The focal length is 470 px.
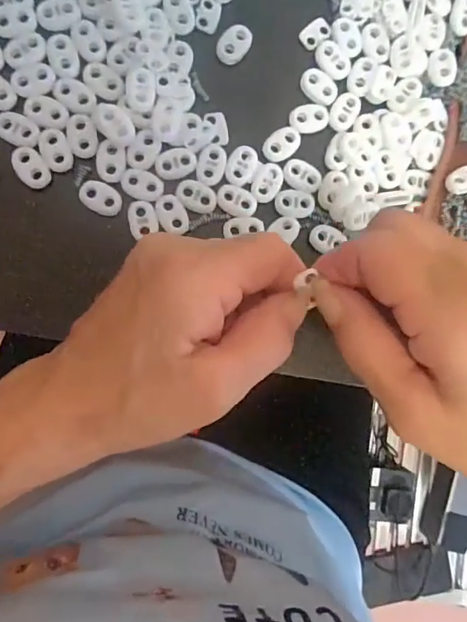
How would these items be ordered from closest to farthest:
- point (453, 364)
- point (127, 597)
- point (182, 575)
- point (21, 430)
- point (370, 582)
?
point (453, 364) < point (21, 430) < point (127, 597) < point (182, 575) < point (370, 582)

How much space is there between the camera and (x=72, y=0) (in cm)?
24.8

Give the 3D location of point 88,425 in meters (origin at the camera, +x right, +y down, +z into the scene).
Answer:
(-0.052, 0.041, 0.169)

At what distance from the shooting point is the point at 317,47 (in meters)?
0.266

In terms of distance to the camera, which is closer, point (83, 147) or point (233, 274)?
point (233, 274)

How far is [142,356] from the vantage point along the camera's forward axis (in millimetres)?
161

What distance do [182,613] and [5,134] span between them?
0.819ft

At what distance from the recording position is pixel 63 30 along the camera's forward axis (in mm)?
247

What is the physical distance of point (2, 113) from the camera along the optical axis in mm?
242

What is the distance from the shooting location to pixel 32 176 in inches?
9.58

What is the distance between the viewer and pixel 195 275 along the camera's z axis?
0.161m

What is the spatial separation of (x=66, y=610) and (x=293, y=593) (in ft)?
0.376

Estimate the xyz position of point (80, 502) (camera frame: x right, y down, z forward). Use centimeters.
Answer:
(-9.8, 12.3, 30.0)

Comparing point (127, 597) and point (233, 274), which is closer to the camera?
point (233, 274)

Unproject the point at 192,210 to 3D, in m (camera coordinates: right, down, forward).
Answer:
(-0.023, -0.055, 0.255)

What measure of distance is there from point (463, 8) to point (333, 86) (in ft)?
0.296

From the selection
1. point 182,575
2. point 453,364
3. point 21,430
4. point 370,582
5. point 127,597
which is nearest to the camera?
point 453,364

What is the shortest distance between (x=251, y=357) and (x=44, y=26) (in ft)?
0.687

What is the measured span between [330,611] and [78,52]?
0.317 meters

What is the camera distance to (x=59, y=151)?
0.803 feet

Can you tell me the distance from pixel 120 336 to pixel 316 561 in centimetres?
24.3

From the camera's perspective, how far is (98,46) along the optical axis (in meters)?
0.249

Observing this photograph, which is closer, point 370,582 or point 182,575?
point 182,575
